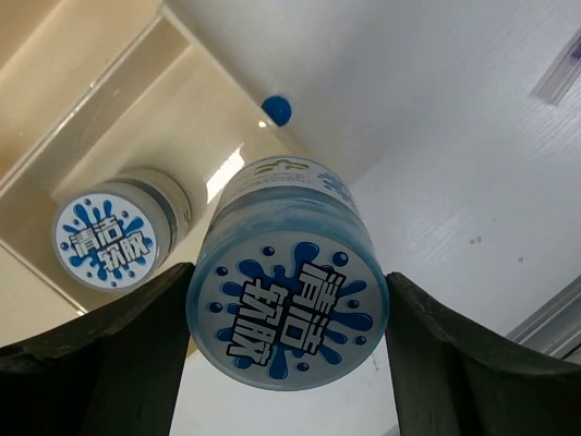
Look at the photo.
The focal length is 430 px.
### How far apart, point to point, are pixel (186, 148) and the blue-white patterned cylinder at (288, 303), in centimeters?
approximately 20.7 cm

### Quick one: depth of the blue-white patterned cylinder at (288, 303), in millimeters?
approximately 125 mm

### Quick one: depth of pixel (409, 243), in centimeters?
approximately 32.2 cm

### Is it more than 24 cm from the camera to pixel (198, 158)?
yes

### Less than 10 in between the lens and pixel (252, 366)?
yes

